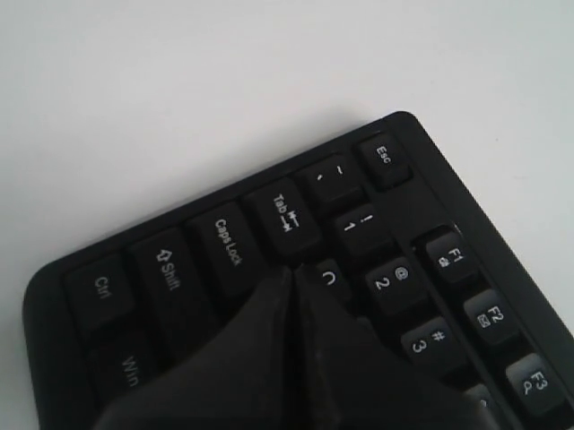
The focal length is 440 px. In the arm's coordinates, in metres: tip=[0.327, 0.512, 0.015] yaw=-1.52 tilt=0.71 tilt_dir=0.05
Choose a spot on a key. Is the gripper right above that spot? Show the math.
Key: at (238, 262)
Where the gripper would land: (289, 327)
Offset right in the image ≈ -0.015 m
Offset up in the image ≈ 0.017 m
Image right, in the arm's axes = (cos(yaw), sin(yaw)) = (cos(-1.52), sin(-1.52)) = (0.051, -0.999)
Image up, in the arm's axes = (-sin(yaw), cos(yaw)) = (0.999, 0.051)
Move = offset right * image right + offset up * image up = -0.015 * (0.051, -0.999) + 0.017 * (0.999, 0.051) = (0.016, 0.016) m
Target = tip + move = (0.327, 0.512) + (0.016, 0.016) = (0.343, 0.528) m
Distance to move = sqrt(0.016^2 + 0.016^2) = 0.023 m
Lined up (within 0.02 m)? 0.023 >= 0.02, so no
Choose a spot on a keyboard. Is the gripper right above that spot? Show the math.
Keyboard: at (371, 208)
Where the gripper would land: (289, 327)
Offset right in the image ≈ 0.025 m
Offset up in the image ≈ 0.034 m
Image right, in the arm's axes = (cos(yaw), sin(yaw)) = (cos(-1.52), sin(-1.52)) = (0.051, -0.999)
Image up, in the arm's axes = (-sin(yaw), cos(yaw)) = (0.999, 0.051)
Move = offset right * image right + offset up * image up = 0.025 * (0.051, -0.999) + 0.034 * (0.999, 0.051) = (0.035, -0.023) m
Target = tip + move = (0.327, 0.512) + (0.035, -0.023) = (0.362, 0.489) m
Distance to move = sqrt(0.035^2 + (-0.023)^2) = 0.042 m
Lined up (within 0.02 m)? 0.042 >= 0.02, so no
